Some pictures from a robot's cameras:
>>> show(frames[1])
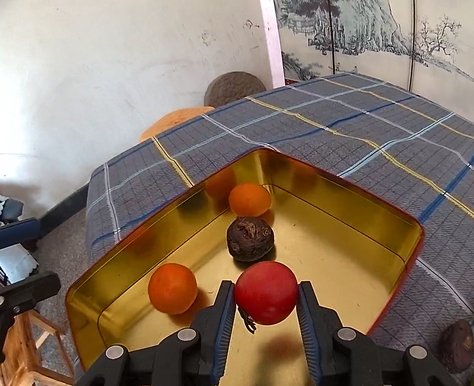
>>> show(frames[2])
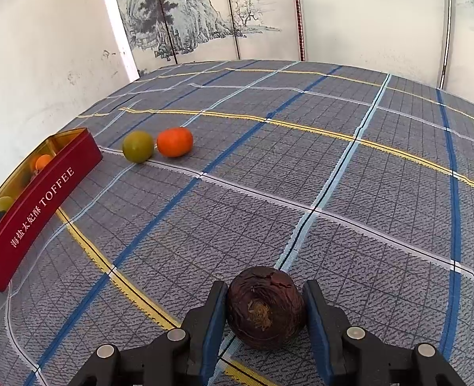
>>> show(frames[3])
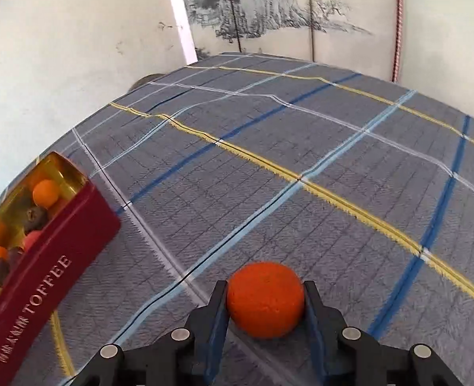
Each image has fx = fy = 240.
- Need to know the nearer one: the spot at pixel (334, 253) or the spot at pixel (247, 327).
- the spot at pixel (247, 327)
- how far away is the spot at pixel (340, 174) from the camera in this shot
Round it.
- 18 centimetres
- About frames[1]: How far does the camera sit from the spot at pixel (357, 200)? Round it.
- 18 centimetres
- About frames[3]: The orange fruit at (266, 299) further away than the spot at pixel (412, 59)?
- no
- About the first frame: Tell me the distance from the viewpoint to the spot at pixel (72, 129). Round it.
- 127 centimetres
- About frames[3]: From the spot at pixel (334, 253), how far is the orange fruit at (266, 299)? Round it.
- 6 centimetres
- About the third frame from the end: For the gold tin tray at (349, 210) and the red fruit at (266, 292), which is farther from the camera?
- the gold tin tray
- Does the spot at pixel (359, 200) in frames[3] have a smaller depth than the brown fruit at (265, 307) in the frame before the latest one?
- no
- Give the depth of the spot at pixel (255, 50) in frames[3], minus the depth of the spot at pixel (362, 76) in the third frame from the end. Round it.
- 62 centimetres
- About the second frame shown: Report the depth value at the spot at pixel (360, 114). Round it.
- 26 centimetres
